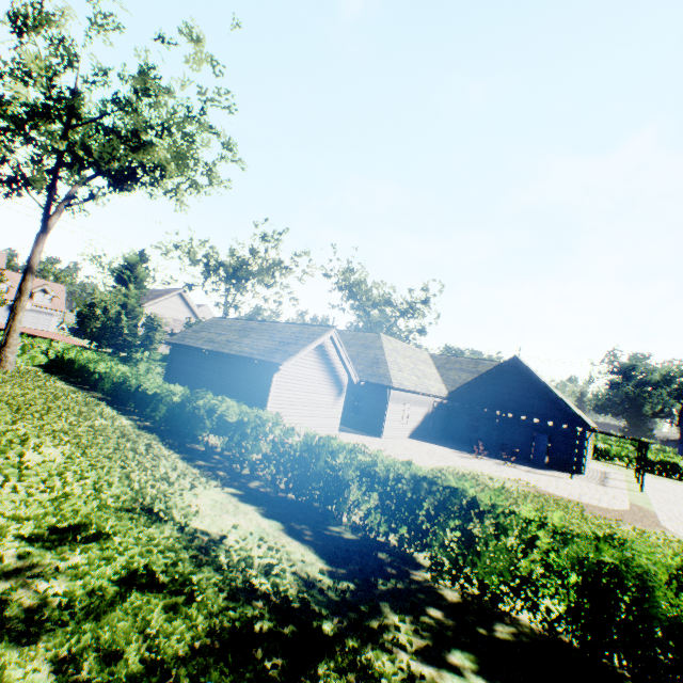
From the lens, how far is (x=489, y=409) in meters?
28.0

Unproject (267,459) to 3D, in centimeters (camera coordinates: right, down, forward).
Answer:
(-205, 326, 944)

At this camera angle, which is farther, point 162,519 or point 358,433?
point 358,433

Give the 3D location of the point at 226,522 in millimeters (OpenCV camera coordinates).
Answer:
(-2244, 3538, 6680)

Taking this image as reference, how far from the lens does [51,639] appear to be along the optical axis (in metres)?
3.08

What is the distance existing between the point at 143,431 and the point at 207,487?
5.07m

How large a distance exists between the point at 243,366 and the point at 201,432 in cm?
521

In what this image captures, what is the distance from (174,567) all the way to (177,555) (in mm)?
236

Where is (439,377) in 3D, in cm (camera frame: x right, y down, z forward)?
(939, 344, 3284)

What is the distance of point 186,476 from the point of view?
8.46m

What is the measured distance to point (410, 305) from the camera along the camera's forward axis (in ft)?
184

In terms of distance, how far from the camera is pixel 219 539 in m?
5.92

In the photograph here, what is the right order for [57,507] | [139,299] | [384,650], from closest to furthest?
[384,650] < [57,507] < [139,299]

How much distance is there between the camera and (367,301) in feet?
164

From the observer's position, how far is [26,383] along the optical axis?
48.7 feet

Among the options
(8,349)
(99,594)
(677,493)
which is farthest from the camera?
(677,493)

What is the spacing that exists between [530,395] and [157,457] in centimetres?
2597

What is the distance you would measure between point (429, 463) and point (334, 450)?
10205 mm

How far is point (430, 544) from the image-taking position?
263 inches

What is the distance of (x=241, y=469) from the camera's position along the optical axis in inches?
384

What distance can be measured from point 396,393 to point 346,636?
1909 centimetres

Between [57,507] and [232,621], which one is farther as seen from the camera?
[57,507]
